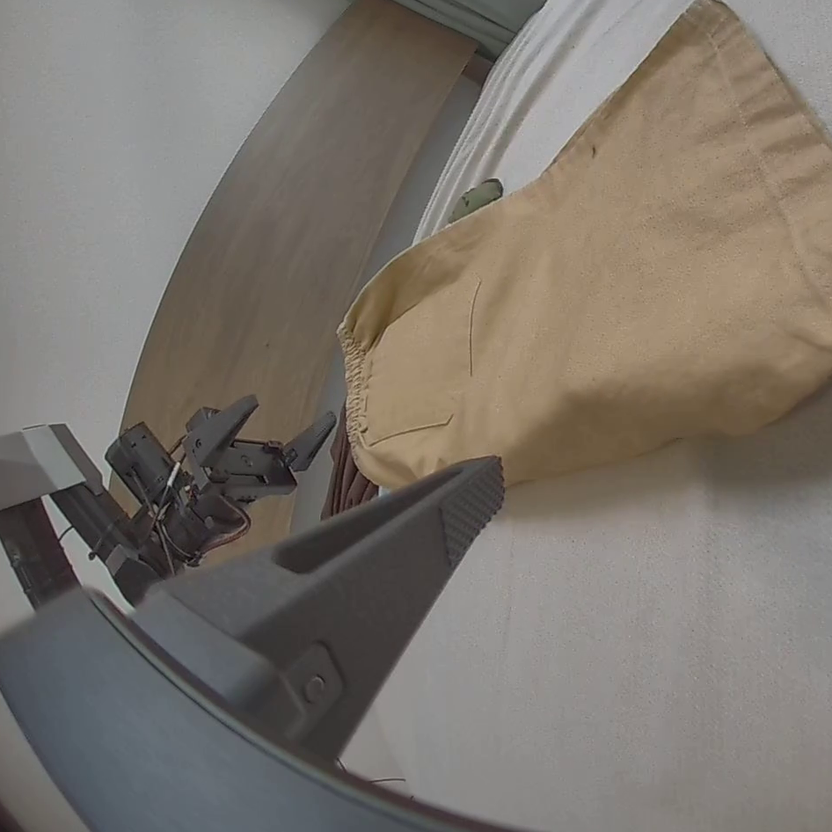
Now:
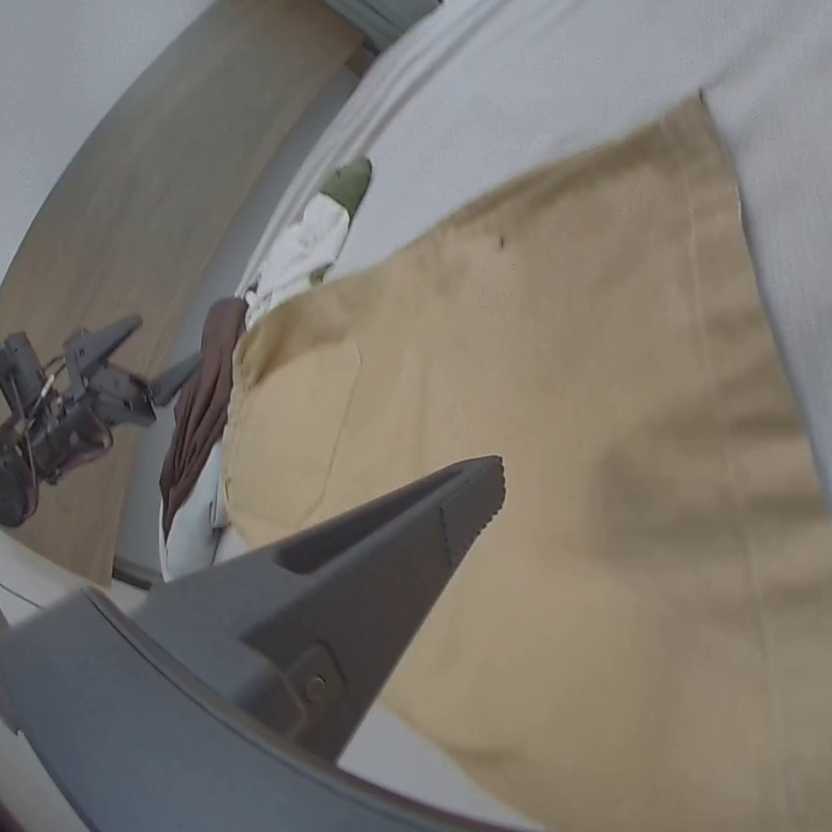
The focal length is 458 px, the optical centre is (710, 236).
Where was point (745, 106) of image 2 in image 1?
out of view
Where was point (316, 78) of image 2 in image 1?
[438, 94]
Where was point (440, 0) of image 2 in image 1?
out of view
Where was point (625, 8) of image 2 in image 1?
out of view
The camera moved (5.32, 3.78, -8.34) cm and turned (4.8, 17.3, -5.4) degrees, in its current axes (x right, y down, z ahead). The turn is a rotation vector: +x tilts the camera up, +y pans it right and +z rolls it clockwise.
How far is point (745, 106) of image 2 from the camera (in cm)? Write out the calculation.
In image 1: out of view, so can't triangulate
Depth by eye ≈ 19.3 cm
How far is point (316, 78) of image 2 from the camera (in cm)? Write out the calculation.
In image 1: (438, 94)
Lens distortion: too large to triangulate
Depth by eye ≈ 96.3 cm
